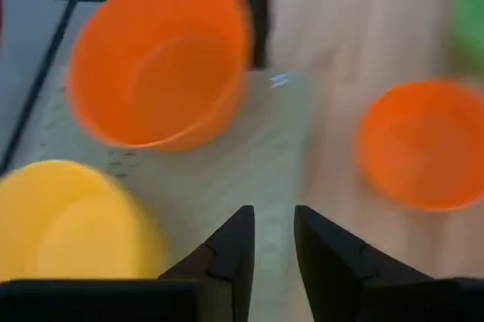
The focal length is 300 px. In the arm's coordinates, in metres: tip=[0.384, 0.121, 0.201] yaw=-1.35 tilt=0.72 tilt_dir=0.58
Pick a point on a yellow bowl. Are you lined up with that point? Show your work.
Yellow bowl: at (54, 226)
Going straight down, the gripper lands at: (321, 250)
Error right in the picture ≈ -0.193 m
Error up in the picture ≈ 0.014 m
Picture right, in the arm's axes = (cos(yaw), sin(yaw)) = (cos(-1.35), sin(-1.35)) = (0.219, -0.976)
Picture up, in the arm's axes = (-sin(yaw), cos(yaw)) = (0.976, 0.219)
Move = error right * picture right + error up * picture up = -0.193 * (0.219, -0.976) + 0.014 * (0.976, 0.219) = (-0.029, 0.191) m
Goal = tip + move = (0.384, 0.121) + (-0.029, 0.191) = (0.355, 0.312) m
Distance to move = sqrt((-0.029)^2 + 0.191^2) = 0.193 m
Lined up (within 0.02 m)? 0.193 >= 0.02, so no
